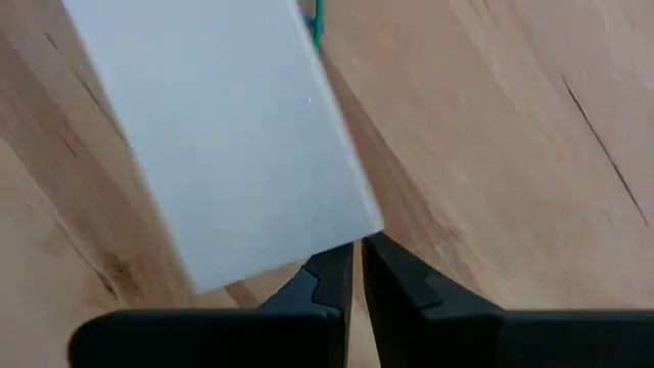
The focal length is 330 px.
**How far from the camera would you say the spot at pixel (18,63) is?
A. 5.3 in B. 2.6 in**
A

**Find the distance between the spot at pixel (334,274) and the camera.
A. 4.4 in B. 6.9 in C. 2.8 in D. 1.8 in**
C

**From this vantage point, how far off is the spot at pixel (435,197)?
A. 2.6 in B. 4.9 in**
B

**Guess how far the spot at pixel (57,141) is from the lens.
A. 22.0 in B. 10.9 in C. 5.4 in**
C

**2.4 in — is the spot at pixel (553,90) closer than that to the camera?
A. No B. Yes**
A

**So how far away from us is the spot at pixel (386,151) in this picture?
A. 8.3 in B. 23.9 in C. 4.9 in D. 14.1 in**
C

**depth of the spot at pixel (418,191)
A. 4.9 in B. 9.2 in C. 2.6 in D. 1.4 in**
A

